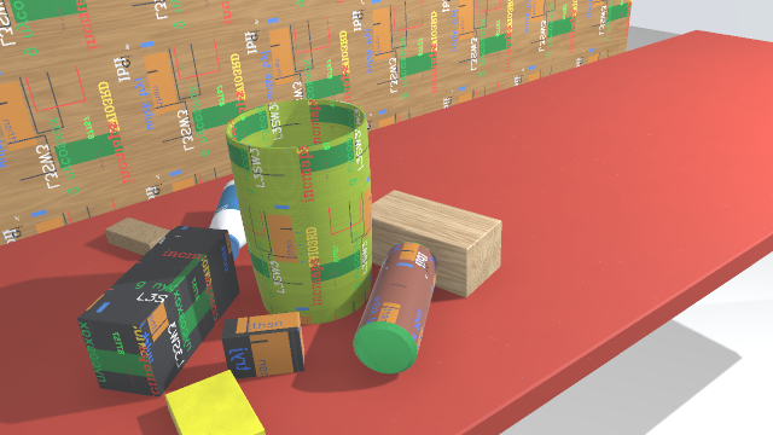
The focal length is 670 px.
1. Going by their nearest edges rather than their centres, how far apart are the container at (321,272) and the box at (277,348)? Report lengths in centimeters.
3.6
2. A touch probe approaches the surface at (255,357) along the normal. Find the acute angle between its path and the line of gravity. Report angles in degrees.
90
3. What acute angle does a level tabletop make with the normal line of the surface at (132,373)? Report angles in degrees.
0
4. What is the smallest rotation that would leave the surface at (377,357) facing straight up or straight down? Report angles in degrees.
90
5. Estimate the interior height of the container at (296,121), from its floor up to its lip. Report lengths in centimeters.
17.2
